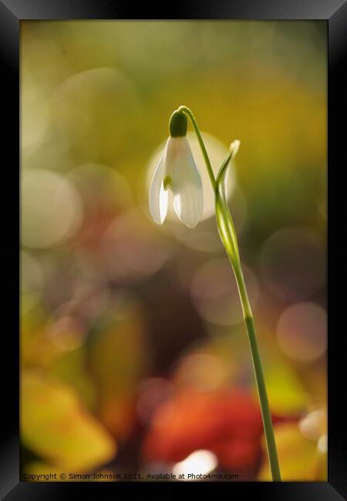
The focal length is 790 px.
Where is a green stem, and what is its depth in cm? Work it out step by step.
Position in the image: (246, 310)
Endpoints: (184, 106), (280, 479)
Span in pixels = √((280 - 184)² + (479 - 106)²) = 385 px
Real span ≈ 9.2 cm
Depth = focal length · real span / span in pixels = 790 · 9.2 / 385 = 18.9 cm
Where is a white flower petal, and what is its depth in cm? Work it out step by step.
Position in the image: (186, 186)
Endpoints: (182, 137), (191, 227)
Span in pixels = √((191 - 182)² + (227 - 137)²) = 90 px
Real span ≈ 2.2 cm
Depth = focal length · real span / span in pixels = 790 · 2.2 / 90 = 19.3 cm
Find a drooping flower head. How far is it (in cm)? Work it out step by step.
Position in the image: (177, 177)
Endpoints: (176, 111), (188, 226)
Span in pixels = √((188 - 176)² + (226 - 111)²) = 116 px
Real span ≈ 2.8 cm
Depth = focal length · real span / span in pixels = 790 · 2.8 / 116 = 19.1 cm
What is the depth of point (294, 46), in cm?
21.2
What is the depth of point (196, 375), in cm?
21.3
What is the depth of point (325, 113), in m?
0.211
